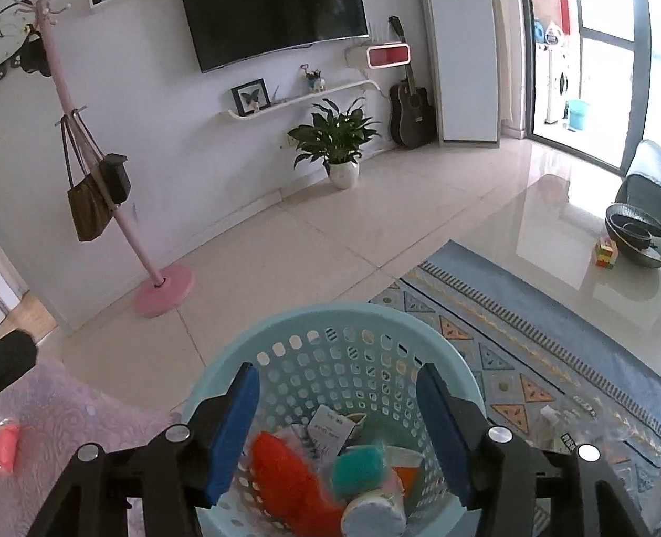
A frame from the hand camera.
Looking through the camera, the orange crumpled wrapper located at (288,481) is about 26 cm away.
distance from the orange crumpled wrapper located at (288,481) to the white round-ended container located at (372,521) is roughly 11 cm
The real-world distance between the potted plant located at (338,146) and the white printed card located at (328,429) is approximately 161 cm.
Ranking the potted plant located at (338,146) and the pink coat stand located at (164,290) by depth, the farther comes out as the potted plant.
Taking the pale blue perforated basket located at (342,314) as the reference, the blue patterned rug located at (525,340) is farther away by 20 cm.
